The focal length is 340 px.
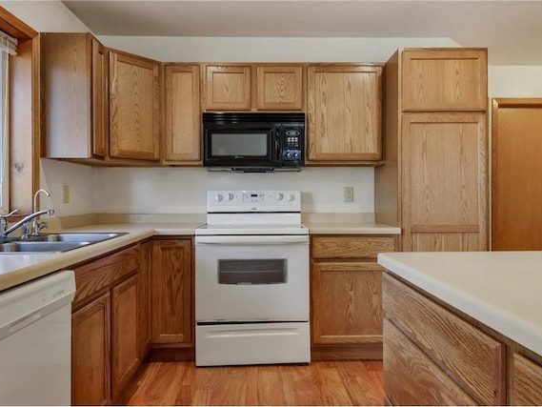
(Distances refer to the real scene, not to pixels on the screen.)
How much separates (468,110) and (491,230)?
154 centimetres

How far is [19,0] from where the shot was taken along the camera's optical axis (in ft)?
5.86

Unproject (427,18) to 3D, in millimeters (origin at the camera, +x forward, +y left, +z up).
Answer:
(2380, -1113, 1316)

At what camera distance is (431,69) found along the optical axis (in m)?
2.19

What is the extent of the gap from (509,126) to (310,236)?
247cm

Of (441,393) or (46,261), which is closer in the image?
(441,393)

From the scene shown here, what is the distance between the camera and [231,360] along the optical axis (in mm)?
2090

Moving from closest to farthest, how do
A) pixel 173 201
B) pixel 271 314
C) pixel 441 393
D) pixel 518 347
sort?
pixel 518 347, pixel 441 393, pixel 271 314, pixel 173 201

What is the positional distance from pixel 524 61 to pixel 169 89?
10.4ft

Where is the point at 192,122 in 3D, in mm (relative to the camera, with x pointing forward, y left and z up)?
(2410, 559, 580)

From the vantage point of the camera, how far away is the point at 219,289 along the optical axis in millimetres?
2091

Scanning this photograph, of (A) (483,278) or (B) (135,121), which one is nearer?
(A) (483,278)

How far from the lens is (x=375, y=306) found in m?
2.19

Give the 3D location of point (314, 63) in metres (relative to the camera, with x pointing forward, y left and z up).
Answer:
(2.40, -0.31, 1.00)

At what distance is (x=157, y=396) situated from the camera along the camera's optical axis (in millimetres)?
1821

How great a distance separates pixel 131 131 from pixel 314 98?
1277 mm

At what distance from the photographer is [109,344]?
152 cm

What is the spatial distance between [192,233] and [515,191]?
3060 millimetres

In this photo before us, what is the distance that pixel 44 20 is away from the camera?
1984 millimetres

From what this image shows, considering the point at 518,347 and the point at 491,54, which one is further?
the point at 491,54

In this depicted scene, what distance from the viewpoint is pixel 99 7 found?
2224mm

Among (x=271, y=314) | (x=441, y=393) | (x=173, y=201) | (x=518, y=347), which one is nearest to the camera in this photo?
(x=518, y=347)

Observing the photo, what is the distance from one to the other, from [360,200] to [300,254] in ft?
2.91
